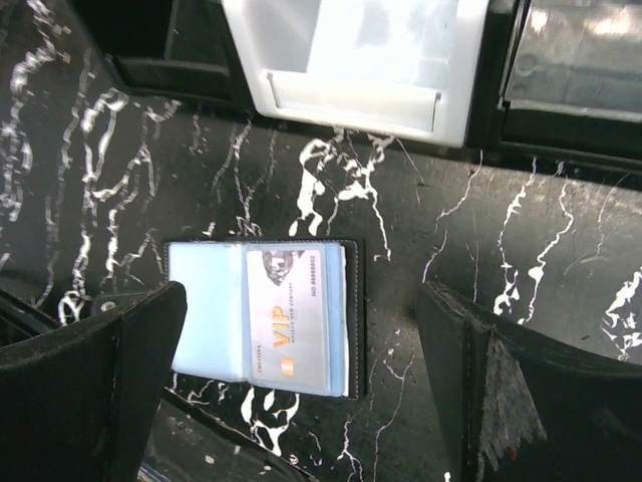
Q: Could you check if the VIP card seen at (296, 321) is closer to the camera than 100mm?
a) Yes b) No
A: b
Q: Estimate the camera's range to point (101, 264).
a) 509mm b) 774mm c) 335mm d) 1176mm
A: c
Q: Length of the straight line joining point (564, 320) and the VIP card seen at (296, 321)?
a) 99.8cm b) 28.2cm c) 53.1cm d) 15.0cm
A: d
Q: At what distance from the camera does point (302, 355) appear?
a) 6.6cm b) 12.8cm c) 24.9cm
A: c
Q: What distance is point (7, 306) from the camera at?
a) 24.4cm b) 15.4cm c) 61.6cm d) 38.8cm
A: d
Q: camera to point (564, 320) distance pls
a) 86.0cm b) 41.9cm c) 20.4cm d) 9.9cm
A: c
